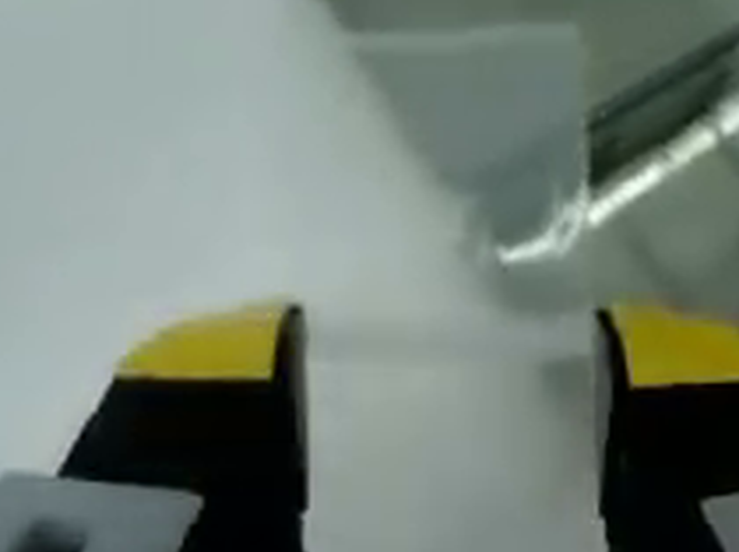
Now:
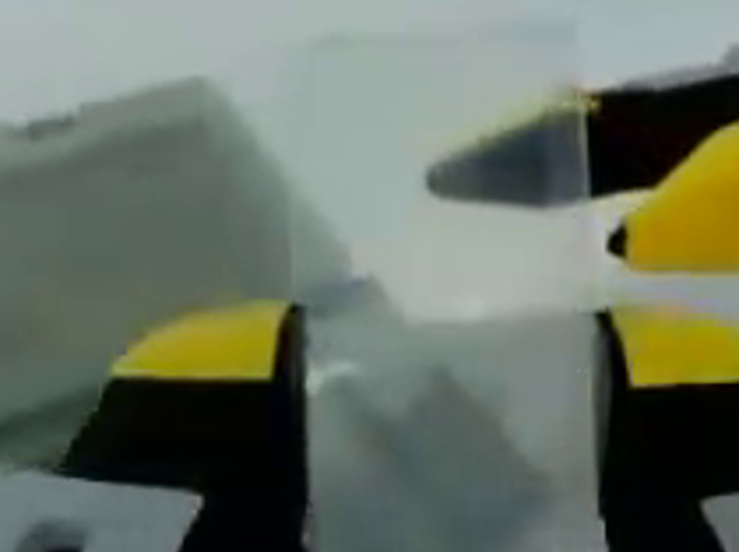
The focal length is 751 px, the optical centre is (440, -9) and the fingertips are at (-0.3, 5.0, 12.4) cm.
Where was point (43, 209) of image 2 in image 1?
out of view
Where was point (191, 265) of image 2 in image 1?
out of view
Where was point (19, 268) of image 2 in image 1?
[477, 13]
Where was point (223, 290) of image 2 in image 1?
[694, 11]
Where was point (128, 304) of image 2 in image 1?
[598, 35]
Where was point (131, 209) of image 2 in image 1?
out of view
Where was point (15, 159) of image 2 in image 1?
out of view
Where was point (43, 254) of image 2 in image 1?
out of view
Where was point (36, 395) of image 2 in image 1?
[510, 145]
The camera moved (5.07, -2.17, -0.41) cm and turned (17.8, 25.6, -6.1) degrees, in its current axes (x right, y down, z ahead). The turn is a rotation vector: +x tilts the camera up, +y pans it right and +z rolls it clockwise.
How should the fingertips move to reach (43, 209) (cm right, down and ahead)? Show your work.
In image 1: out of view, so can't triangulate
Depth ≈ 26.0 cm
Right of the camera ≈ -15.8 cm
Down from the camera ≈ 8.7 cm
Offset = (right, down, depth) − fingertips = (-15.8, 8.7, 26.0) − (-0.3, 5.0, 12.4) = (-15.5, 3.7, 13.6) cm
Between the fingers? no
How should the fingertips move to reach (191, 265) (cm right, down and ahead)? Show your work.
In image 1: out of view, so can't triangulate
Depth ≈ 27.5 cm
Right of the camera ≈ -10.0 cm
Down from the camera ≈ 11.0 cm
Offset = (right, down, depth) − fingertips = (-10.0, 11.0, 27.5) − (-0.3, 5.0, 12.4) = (-9.7, 6.0, 15.1) cm
Between the fingers? no
